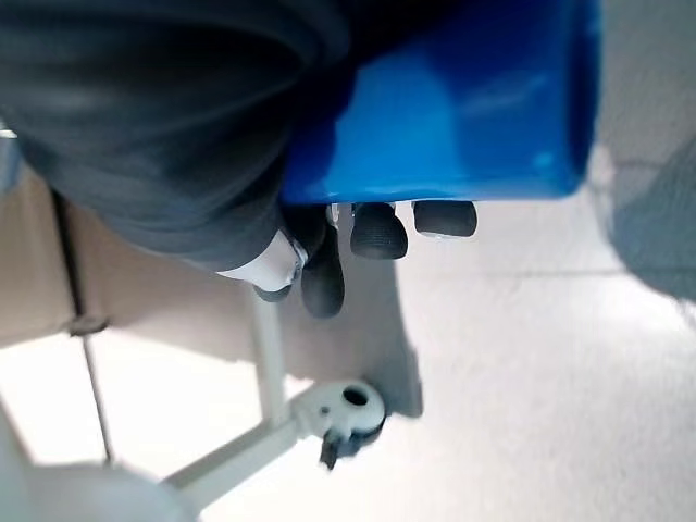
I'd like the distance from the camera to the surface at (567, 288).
405 millimetres from the camera.
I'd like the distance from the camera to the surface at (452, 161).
70 millimetres from the camera.
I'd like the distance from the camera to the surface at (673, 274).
351 millimetres from the camera.
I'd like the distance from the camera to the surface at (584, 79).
64 millimetres from the camera.
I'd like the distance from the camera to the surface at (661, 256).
356 millimetres from the camera.
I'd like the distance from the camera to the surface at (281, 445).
472 millimetres from the camera.
